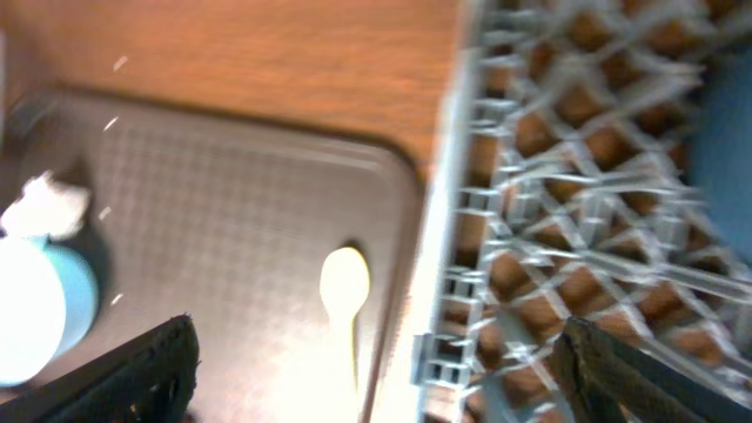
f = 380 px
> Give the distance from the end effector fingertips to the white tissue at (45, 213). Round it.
15 inches from the fingertips.
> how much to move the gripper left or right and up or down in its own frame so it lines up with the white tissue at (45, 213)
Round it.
It's 11 inches to the left and 3 inches down in the gripper's frame.
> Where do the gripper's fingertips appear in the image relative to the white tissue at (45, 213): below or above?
In the image, the gripper's fingertips are below the white tissue at (45, 213).
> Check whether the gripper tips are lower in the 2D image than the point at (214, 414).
No.
